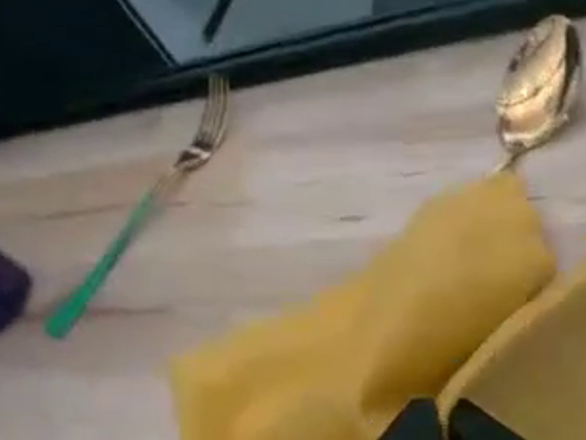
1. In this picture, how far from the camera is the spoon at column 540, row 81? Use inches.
Close to 11.9 in.
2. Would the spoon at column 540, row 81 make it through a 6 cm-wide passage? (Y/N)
Y
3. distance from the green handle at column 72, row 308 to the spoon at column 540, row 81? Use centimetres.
Estimated: 31.4 cm.
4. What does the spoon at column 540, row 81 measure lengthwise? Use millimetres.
I'd say 69 mm.
